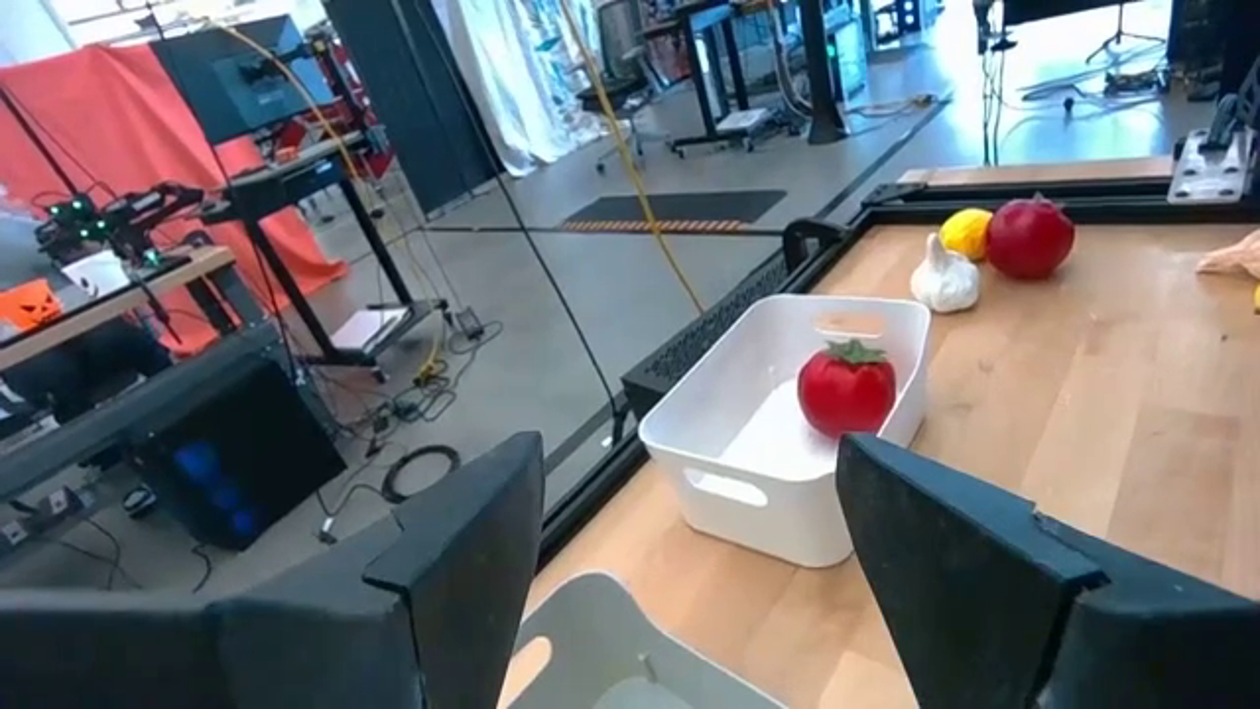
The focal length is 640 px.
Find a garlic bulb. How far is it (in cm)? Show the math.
Pixel: (947, 274)
Edges: (922, 262), (972, 304)
Size in pixels = √((972 − 922)² + (304 − 262)²) = 65 px
Real size ≈ 5.6 cm
Distance from the camera = focal length × real size ÷ size in pixels = 640 × 5.6 ÷ 65 = 55.1 cm
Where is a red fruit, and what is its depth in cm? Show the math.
Pixel: (847, 381)
Edges: (798, 395), (893, 383)
Size in pixels = √((893 − 798)² + (395 − 383)²) = 96 px
Real size ≈ 6.0 cm
Distance from the camera = focal length × real size ÷ size in pixels = 640 × 6.0 ÷ 96 = 40.0 cm
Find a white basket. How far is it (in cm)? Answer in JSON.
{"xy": [737, 446], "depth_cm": 50.1}
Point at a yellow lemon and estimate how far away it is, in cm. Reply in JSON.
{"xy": [965, 229], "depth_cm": 61.8}
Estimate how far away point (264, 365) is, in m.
2.26
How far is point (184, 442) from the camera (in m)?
2.06
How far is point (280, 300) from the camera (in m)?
3.26
